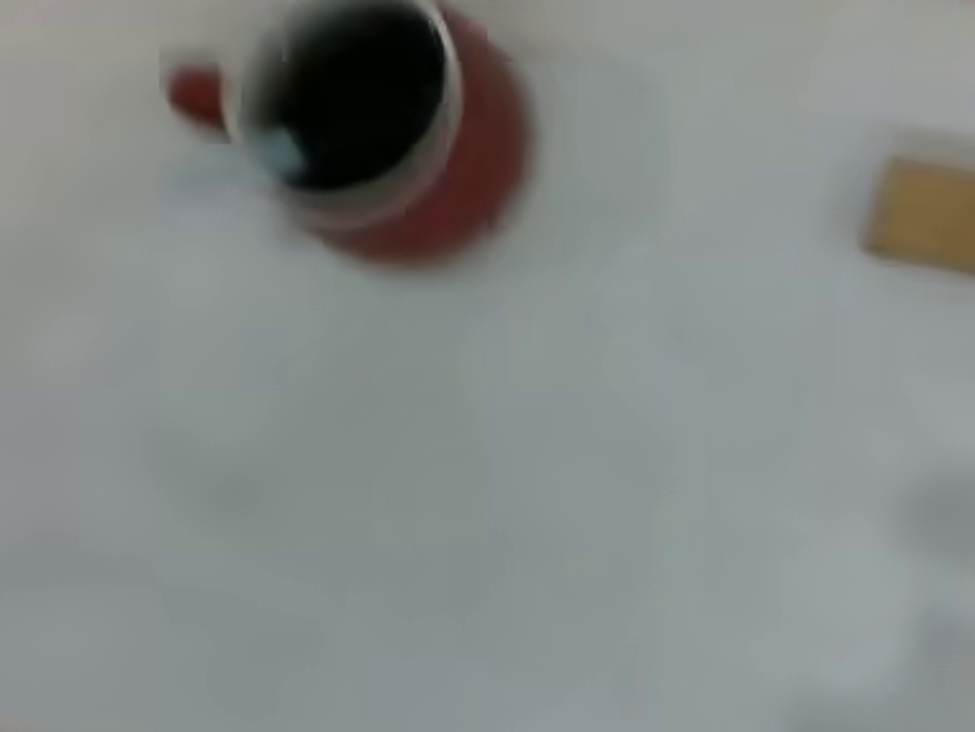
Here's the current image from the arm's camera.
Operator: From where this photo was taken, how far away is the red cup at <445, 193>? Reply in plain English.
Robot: The camera depth at the red cup at <445, 193> is 0.533 m.
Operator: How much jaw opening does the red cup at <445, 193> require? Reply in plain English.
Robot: From the image, the width of the red cup at <445, 193> is estimated at 0.108 m.
